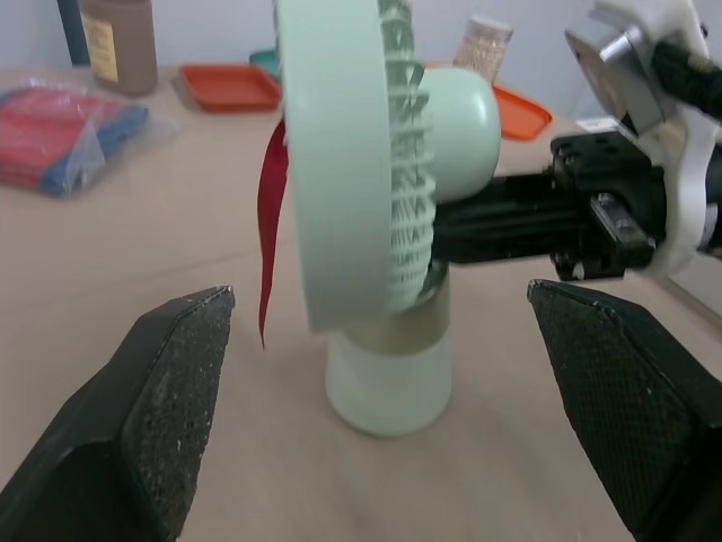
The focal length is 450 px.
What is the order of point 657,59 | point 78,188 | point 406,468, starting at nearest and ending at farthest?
point 657,59 < point 406,468 < point 78,188

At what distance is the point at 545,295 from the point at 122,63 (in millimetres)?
527

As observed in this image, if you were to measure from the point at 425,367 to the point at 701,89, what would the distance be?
0.553 feet

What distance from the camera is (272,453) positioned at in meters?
0.235

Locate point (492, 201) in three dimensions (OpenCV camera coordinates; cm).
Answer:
(5.2, -2.7, 17.7)

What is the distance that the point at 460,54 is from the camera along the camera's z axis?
56.0cm

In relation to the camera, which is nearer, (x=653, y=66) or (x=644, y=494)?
(x=644, y=494)

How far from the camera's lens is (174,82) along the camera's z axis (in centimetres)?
55.2

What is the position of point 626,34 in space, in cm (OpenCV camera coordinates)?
(8.3, -7.4, 13.7)

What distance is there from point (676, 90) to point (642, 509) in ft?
0.429

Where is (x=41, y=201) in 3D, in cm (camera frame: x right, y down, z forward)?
(-25.7, -5.4, 34.8)

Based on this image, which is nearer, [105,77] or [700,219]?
[700,219]

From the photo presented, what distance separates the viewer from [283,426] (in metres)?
0.249

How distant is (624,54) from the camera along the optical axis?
0.140 metres

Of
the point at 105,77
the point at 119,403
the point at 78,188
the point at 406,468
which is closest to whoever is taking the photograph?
the point at 119,403

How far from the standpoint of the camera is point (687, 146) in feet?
0.503

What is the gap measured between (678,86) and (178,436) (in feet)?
0.545

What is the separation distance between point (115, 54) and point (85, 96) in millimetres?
63

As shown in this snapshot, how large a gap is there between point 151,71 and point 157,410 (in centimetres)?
54.1

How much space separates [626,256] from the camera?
0.496ft

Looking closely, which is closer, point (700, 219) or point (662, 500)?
point (662, 500)

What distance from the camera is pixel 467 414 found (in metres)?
0.278

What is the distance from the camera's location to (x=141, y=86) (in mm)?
492
